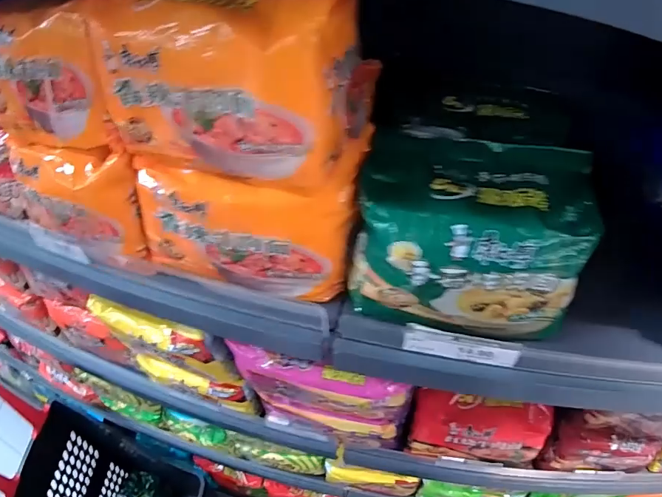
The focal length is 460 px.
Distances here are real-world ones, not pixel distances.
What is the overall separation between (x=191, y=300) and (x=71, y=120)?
217 millimetres

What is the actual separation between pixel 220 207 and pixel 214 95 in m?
0.110

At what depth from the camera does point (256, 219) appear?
0.373 m

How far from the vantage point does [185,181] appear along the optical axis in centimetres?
37.4

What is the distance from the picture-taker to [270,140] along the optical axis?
29.9 centimetres

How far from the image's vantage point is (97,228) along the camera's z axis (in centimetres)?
42.1

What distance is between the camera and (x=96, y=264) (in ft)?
1.568

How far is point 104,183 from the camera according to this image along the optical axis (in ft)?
1.248

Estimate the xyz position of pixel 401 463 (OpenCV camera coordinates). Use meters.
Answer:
(0.102, 0.351, 0.675)

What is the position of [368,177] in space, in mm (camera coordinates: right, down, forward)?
(30, -57, 364)

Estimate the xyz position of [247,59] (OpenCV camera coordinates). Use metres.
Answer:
(-0.053, -0.111, 0.253)

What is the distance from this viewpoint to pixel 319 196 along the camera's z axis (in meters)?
0.344

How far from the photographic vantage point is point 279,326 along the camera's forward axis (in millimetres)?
436

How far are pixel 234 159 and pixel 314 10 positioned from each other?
12.9cm

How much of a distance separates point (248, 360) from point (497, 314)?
262 millimetres

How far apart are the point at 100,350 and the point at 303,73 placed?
689 mm

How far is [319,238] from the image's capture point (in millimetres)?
382
